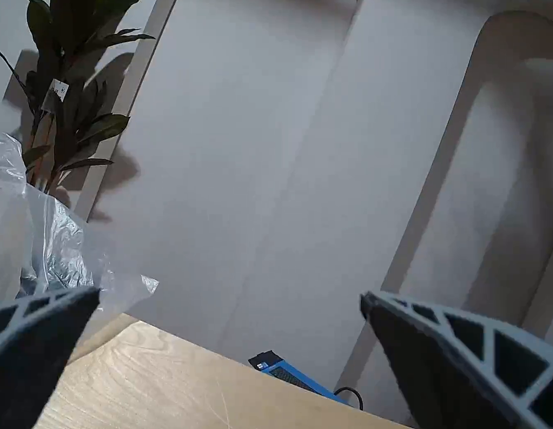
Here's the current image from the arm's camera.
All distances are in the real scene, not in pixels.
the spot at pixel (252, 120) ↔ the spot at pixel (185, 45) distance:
0.46 m.
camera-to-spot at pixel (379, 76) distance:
1.59 m.
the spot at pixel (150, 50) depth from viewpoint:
1.68 m.
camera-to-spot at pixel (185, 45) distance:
1.72 m.
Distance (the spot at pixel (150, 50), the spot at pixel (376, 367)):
1.78 m.
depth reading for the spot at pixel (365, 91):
1.59 m.
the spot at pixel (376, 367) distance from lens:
1.90 m.
